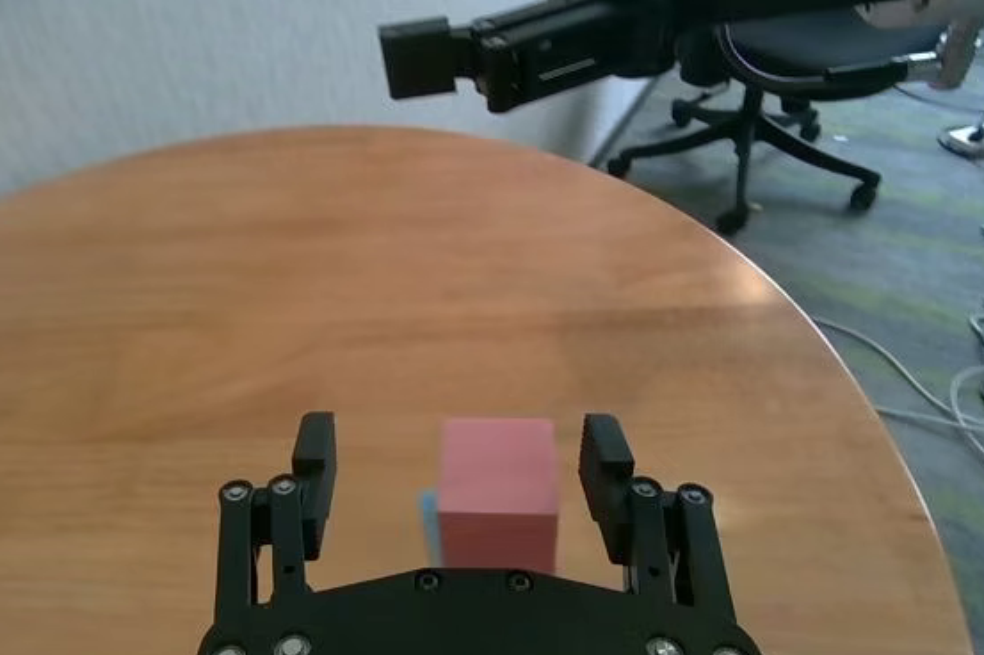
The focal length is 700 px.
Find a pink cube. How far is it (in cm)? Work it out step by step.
Location: (499, 486)
Edge pixels: (436, 495), (557, 495)
Apparent span = 557 - 436 = 121 px
Actual span: about 3.0 cm
Distance = focal length * actual span / apparent span = 700 * 3.0 / 121 = 17.4 cm
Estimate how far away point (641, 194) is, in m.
0.438
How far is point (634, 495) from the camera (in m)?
0.144
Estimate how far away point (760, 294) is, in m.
0.355
